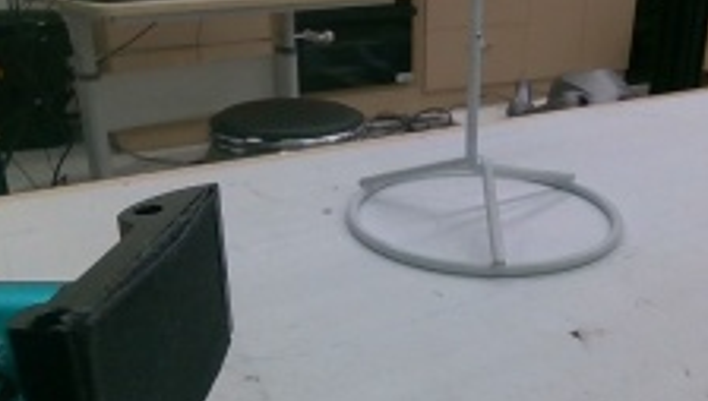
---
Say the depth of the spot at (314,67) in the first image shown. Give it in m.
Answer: 2.89 metres
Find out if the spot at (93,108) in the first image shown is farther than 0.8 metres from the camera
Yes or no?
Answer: yes
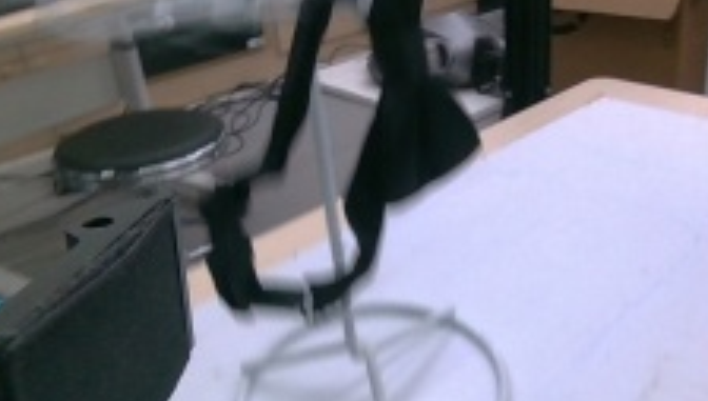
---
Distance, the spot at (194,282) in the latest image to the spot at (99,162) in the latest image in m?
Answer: 0.84 metres
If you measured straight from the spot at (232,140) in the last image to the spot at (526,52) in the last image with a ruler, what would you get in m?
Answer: 1.08 metres
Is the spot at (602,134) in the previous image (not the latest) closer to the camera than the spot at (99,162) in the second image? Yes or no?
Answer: yes
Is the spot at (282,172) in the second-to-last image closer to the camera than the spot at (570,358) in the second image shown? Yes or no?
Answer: no
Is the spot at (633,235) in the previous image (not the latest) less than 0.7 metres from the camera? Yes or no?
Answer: yes
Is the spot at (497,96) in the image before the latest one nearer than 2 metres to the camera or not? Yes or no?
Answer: no
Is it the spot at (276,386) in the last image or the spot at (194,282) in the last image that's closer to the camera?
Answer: the spot at (276,386) in the last image
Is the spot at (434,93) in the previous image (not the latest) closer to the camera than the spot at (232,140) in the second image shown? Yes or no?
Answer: no
